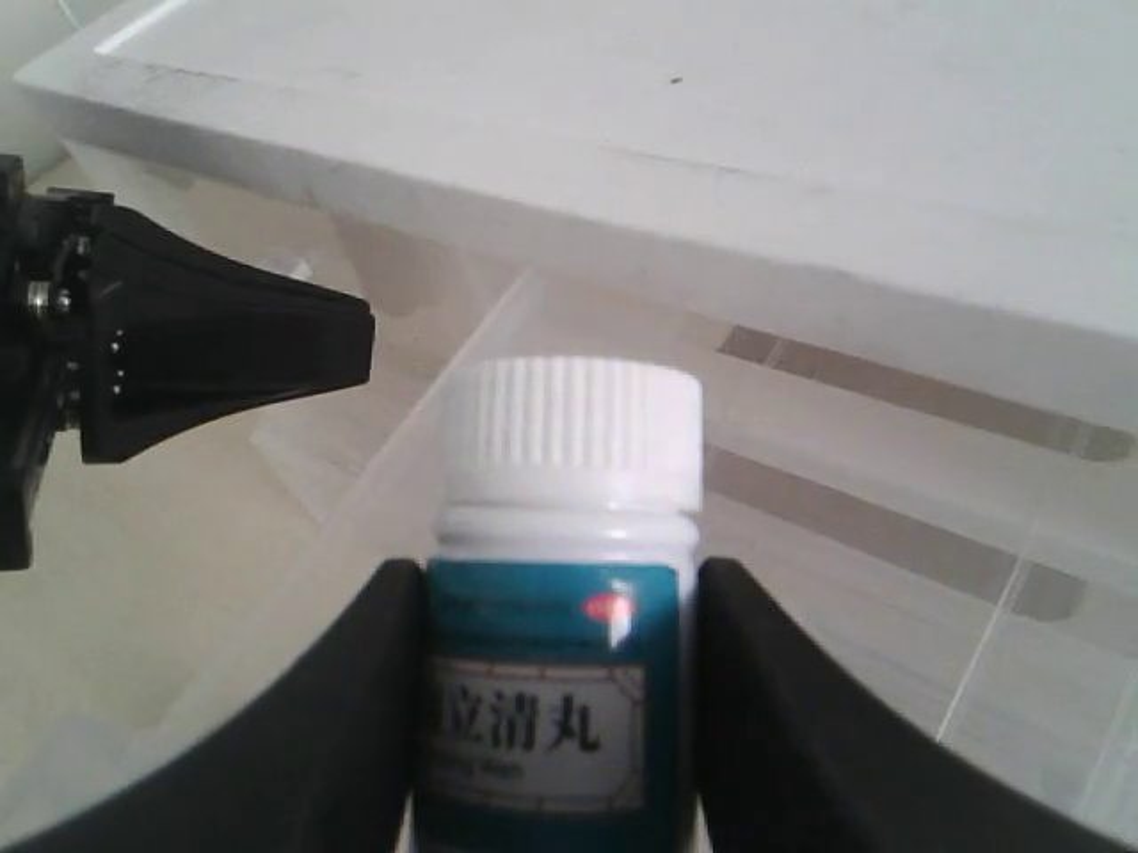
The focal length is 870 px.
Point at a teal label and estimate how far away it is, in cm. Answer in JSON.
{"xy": [552, 715], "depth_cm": 9.5}
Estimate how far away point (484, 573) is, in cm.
9.9
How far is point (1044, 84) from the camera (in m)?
0.153
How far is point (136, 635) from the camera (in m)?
0.434
